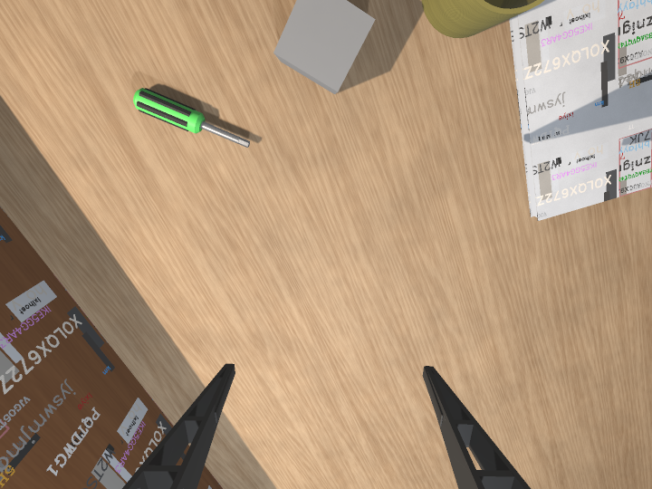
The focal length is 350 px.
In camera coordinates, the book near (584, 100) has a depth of 13 inches.
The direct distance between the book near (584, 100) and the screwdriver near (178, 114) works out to 14 inches.
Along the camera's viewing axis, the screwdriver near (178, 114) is 12 inches out.
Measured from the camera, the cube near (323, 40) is 10 inches away.
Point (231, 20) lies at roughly 12 inches from the camera.
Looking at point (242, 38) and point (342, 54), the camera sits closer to point (342, 54).
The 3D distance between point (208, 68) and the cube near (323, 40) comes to 5 inches.
